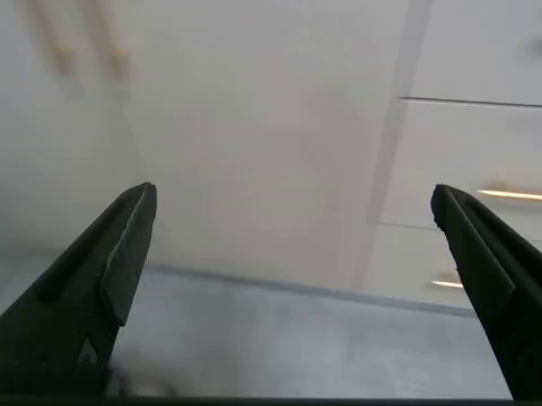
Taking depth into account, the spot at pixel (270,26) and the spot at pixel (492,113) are 297 mm apart.
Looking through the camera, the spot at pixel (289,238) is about 737 mm away.
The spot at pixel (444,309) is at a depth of 805 mm.
